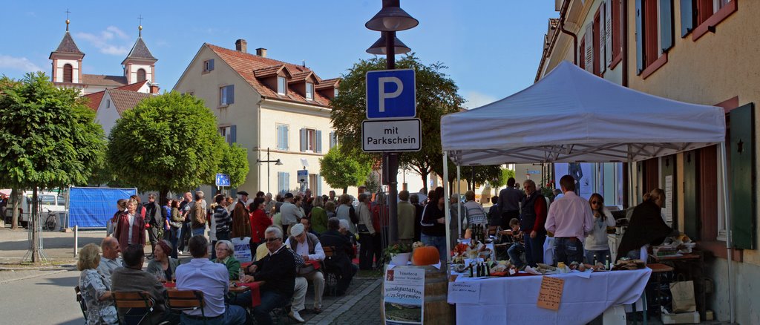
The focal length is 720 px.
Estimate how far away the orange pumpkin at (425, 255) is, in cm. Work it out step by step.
Opposite edges: (412, 255), (439, 255)
Physical span ~ 28.2 cm
Apparent span = 439 - 412 = 27 px
Distance = focal length * physical span / apparent span = 720 * 28.2 / 27 = 752.0 cm
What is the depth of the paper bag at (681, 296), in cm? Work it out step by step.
Opposite edges: (683, 280), (683, 312)
Physical span ~ 34.0 cm
Apparent span = 312 - 280 = 32 px
Distance = focal length * physical span / apparent span = 720 * 34.0 / 32 = 765.0 cm
